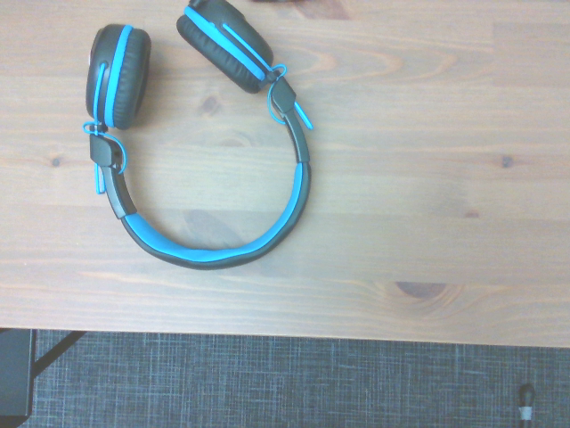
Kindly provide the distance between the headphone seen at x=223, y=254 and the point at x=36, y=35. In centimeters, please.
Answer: 20.7 cm
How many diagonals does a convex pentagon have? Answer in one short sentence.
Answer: A convex pentagon has five diagonals.
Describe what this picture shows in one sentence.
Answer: A pair of dark headphones with bright blue accents rests on a pale wooden surface, with a grey-blue woven-looking floor visible below its edge.
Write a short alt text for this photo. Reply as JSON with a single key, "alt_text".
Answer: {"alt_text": "Black and blue headphones lying on a light wooden table, seen from above"}
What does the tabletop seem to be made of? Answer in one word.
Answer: Wood
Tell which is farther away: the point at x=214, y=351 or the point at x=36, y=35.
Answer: The point at x=214, y=351
